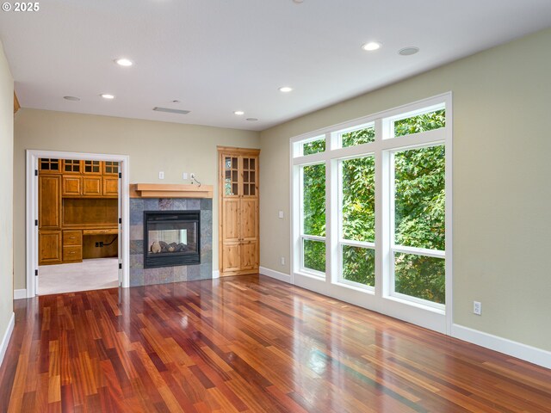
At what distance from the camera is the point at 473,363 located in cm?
319

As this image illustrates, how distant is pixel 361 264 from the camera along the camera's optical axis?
5102 mm

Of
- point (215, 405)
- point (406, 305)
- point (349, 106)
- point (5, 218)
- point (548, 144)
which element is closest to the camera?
point (215, 405)

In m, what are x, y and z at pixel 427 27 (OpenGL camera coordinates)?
(1.19, 1.41, -3.07)

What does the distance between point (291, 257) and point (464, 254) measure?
313cm

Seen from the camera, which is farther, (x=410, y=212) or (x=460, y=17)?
(x=410, y=212)

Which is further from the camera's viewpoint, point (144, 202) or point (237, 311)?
point (144, 202)

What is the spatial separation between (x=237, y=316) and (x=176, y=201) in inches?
110

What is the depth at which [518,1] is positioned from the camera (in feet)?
8.79

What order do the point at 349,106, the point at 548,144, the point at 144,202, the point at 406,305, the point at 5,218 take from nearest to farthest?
the point at 548,144 → the point at 5,218 → the point at 406,305 → the point at 349,106 → the point at 144,202

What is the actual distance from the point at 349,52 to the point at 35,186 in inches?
187

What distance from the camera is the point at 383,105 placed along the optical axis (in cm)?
464

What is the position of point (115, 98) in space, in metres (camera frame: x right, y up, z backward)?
(-2.08, 1.41, -5.11)

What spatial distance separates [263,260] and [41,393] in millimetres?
4828

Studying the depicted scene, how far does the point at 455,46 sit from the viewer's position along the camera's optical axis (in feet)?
11.3

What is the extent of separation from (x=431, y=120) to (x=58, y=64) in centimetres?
382

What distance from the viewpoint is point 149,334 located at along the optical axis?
12.9ft

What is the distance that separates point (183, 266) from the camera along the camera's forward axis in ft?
22.2

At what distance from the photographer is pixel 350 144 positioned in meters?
5.29

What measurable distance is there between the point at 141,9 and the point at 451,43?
8.33 feet

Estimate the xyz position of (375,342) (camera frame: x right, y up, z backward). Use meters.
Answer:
(0.95, -1.28, -3.70)

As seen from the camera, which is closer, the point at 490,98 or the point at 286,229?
the point at 490,98

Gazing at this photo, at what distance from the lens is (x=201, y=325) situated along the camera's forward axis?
13.9 feet
